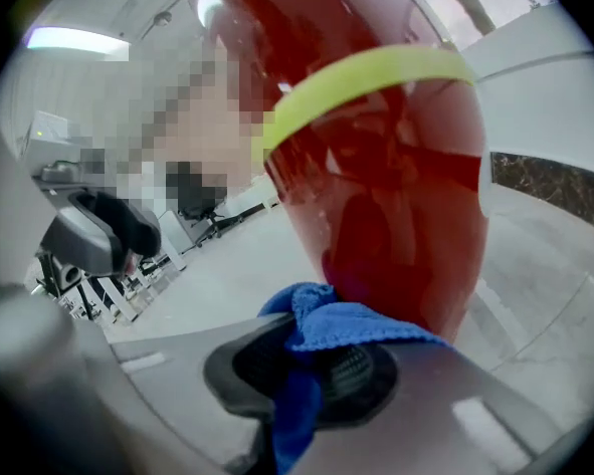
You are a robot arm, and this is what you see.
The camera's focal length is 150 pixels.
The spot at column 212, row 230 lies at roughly 6.6 feet from the camera.
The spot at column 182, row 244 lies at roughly 6.8 feet from the camera.
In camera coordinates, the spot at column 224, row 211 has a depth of 7.6 feet.
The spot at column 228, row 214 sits 7.6 feet from the camera.
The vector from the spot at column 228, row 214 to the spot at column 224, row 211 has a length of 0.3 feet.
